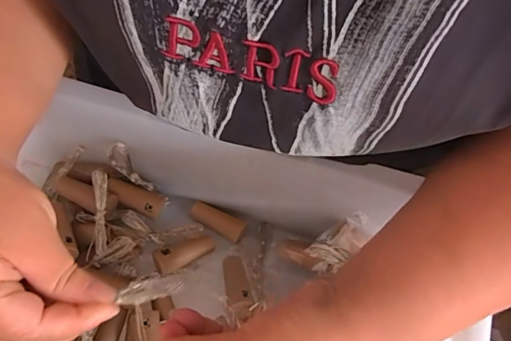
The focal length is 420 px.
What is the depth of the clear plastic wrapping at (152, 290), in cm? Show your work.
Opposite edges: (115, 301), (181, 280)
Actual size ≈ 4.0 cm
Size in pixels = √((181 - 115)² + (301 - 280)²) = 69 px
Distance from the camera = focal length · actual size / size in pixels = 420 · 4.0 / 69 = 24.3 cm
